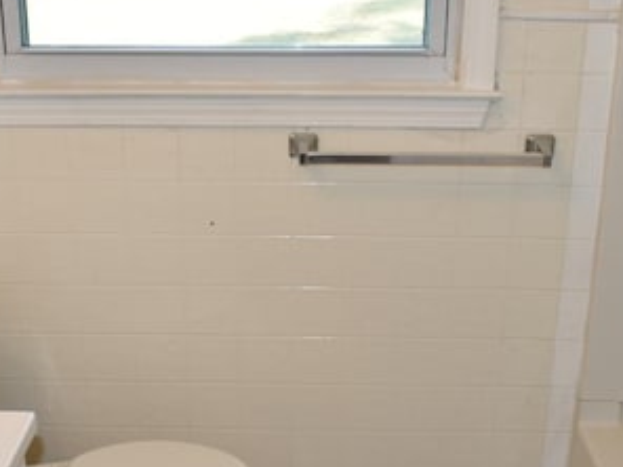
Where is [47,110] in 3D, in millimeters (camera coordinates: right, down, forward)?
(-521, -242, 2093)

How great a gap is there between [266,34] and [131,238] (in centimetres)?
50

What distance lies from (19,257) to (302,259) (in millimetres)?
590

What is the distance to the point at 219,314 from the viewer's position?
7.40ft

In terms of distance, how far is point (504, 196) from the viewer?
2172 mm

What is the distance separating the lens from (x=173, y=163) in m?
2.14

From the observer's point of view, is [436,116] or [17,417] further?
[436,116]

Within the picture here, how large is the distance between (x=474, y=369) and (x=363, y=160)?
545mm

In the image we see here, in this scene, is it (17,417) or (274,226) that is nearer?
(17,417)

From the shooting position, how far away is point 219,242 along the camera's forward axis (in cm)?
220

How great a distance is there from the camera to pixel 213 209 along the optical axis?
2.18 meters

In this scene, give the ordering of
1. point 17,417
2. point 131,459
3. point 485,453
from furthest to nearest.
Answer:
1. point 485,453
2. point 131,459
3. point 17,417

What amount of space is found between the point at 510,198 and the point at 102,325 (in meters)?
0.90

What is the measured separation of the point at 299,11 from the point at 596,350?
0.94 meters

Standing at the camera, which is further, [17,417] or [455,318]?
[455,318]

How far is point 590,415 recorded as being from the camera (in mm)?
2304

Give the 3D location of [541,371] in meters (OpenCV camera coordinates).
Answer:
(0.50, 0.30, 2.30)

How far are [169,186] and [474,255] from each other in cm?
65

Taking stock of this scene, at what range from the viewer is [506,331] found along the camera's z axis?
227 cm

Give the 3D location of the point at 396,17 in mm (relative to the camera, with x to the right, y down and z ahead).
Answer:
(170, -430, 2143)

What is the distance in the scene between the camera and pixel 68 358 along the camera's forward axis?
2.28m

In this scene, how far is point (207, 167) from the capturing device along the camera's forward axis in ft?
7.04

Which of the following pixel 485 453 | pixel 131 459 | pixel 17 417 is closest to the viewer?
pixel 17 417
